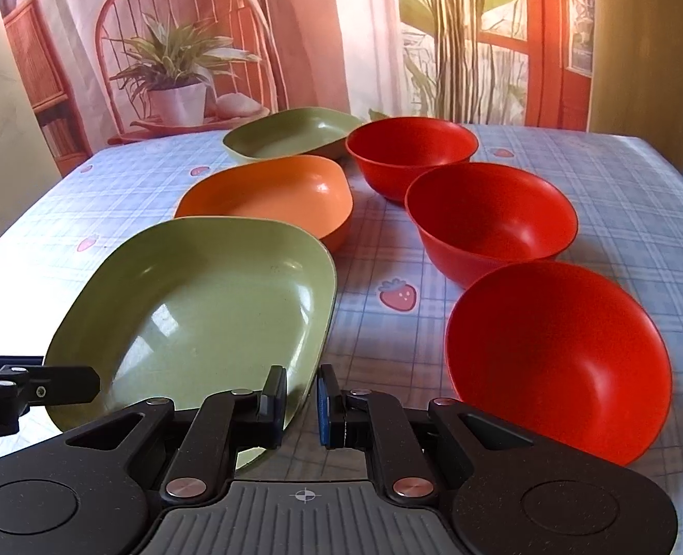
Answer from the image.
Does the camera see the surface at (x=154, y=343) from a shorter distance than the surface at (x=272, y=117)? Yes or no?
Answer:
yes
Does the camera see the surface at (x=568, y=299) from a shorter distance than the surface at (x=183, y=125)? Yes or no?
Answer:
yes
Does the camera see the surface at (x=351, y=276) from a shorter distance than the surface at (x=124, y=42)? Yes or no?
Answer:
yes
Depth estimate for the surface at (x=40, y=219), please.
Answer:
I'd say 41.3 cm.
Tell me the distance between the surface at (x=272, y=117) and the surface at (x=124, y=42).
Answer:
Estimated: 42.2 cm.
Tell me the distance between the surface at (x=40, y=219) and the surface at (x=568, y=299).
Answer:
My estimate is 59.5 cm.
